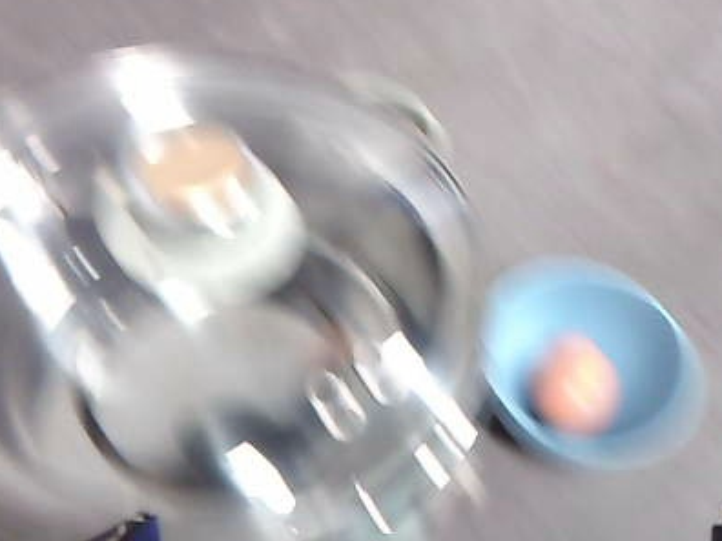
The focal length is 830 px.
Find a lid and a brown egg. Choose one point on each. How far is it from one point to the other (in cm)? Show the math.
Lid: at (278, 372), depth: about 43.4 cm
Brown egg: at (575, 385), depth: about 46.4 cm
Difference across the image: about 16.1 cm
Depth difference = 46.4 - 43.4 = 3.0 cm
Straight-line distance = sqrt(difference across the image^2 + depth difference^2) = sqrt(16.1^2 + 3.0^2) = 16.4 cm
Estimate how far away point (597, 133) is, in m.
0.609
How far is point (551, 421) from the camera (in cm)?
46.4
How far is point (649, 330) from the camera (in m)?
0.470
